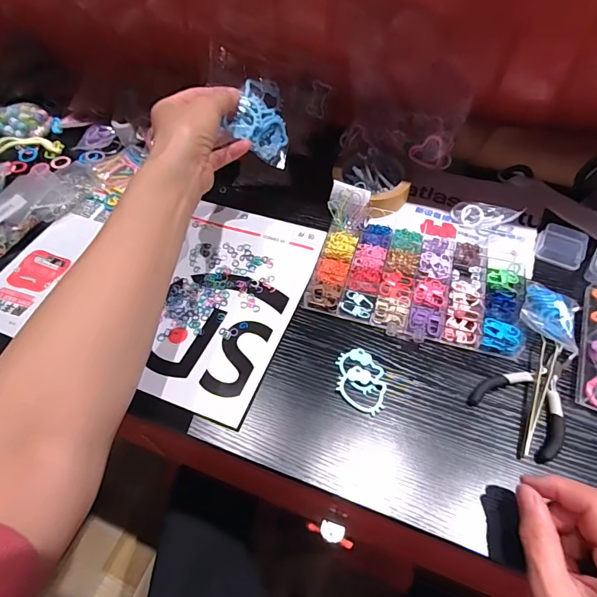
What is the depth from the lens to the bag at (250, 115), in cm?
41.4
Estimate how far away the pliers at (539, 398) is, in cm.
35.1
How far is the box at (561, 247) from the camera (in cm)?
43.6
